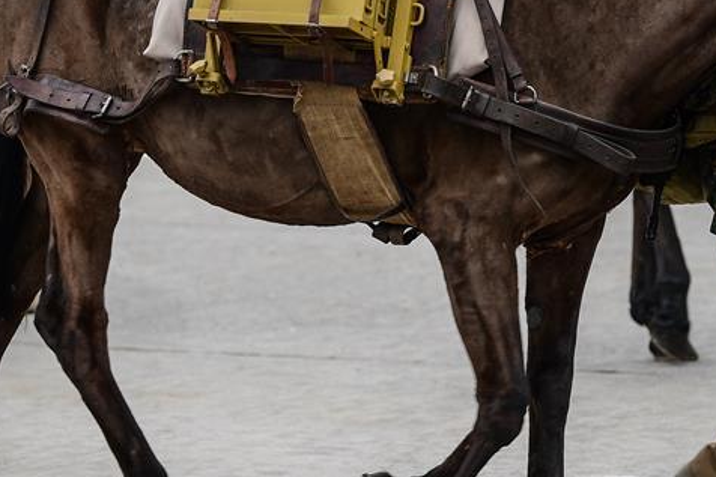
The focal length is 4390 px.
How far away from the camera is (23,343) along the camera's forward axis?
17.1 meters

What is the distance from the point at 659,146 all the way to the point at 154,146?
1605 millimetres

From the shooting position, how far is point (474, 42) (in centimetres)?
1018

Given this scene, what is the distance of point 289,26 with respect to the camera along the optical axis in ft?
33.4

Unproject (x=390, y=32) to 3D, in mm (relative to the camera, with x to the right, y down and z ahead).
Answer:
(76, -481, 10250)

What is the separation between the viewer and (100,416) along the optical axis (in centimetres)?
1129

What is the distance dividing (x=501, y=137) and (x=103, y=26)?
1.60m

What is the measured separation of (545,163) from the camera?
10.2 meters

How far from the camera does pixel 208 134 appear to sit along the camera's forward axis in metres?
11.0

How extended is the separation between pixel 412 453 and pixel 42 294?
7.73ft

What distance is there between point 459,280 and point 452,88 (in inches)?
18.3

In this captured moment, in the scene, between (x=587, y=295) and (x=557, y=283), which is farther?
(x=587, y=295)

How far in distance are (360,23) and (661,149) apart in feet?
2.63

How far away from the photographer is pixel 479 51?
10154 mm

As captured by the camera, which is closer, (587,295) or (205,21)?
(205,21)

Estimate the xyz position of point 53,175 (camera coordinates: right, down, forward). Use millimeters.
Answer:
(-790, -164, 11394)

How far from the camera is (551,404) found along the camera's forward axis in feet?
35.6

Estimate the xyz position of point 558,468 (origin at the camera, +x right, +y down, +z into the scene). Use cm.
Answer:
(49, 56, 1077)

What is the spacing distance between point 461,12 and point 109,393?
64.6 inches

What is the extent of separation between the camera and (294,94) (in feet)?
34.7
